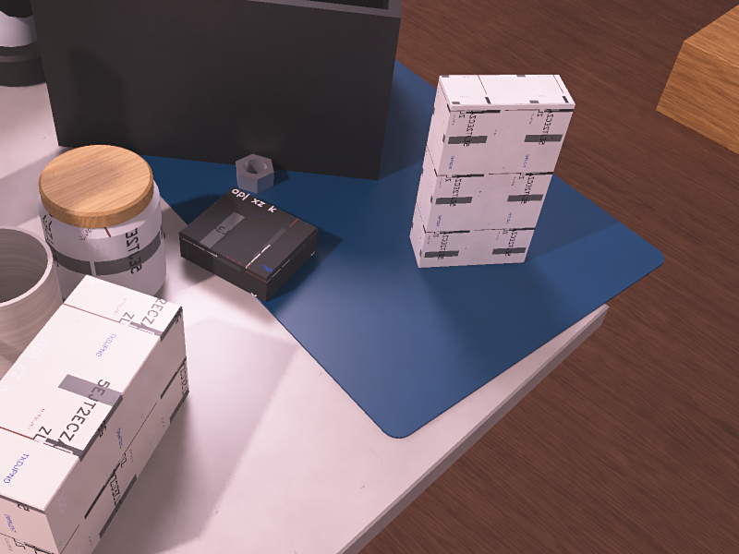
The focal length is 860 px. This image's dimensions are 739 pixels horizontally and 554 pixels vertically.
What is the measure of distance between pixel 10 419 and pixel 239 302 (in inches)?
9.33

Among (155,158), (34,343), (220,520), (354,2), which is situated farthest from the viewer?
(354,2)

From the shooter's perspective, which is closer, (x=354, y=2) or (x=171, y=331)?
(x=171, y=331)

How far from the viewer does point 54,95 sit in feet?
2.510

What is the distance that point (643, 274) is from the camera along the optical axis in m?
0.765

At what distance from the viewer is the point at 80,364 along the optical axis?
0.522 meters

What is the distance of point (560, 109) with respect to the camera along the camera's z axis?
641 millimetres

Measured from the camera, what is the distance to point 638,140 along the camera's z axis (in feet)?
8.209

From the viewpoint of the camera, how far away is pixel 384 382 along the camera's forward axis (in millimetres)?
653

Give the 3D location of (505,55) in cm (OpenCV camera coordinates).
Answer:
(43.4, -70.5, 275.3)

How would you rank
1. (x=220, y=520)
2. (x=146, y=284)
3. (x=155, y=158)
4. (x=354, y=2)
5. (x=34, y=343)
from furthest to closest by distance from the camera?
(x=354, y=2) > (x=155, y=158) > (x=146, y=284) > (x=220, y=520) > (x=34, y=343)

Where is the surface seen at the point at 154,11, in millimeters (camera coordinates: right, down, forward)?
(-175, -216, 702)

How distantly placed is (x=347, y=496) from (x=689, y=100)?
7.409 feet

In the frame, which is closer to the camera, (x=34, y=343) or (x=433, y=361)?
(x=34, y=343)

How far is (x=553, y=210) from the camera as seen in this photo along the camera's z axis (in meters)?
0.814

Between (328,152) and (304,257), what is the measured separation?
0.123 metres

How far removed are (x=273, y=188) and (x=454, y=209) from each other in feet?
0.609

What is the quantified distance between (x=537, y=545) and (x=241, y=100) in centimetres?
112.4

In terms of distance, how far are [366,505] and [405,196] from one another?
0.323 metres

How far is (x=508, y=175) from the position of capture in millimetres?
681

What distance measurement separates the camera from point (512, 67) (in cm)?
270.7

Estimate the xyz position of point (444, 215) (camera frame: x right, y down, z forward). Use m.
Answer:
(0.061, -0.050, 0.701)
